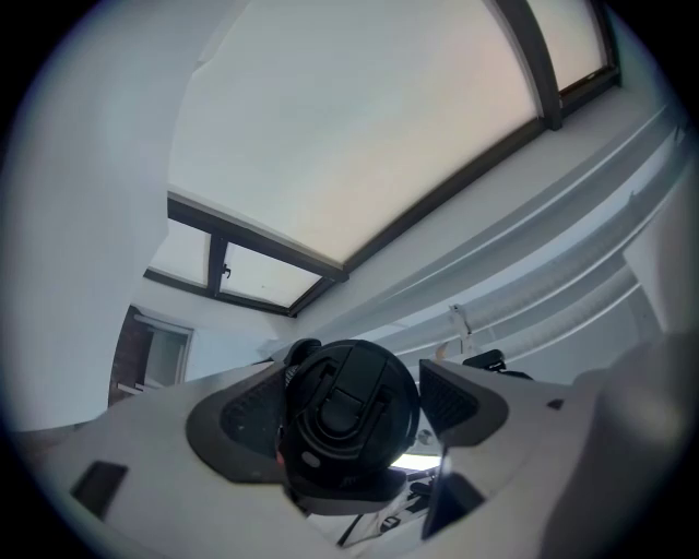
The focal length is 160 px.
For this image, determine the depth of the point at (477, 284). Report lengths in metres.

0.763m

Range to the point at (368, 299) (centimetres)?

104.8cm

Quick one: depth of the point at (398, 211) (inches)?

36.2in

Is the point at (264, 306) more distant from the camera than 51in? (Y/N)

Y

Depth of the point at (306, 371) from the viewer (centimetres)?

10.4cm

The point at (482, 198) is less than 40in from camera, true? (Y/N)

Y

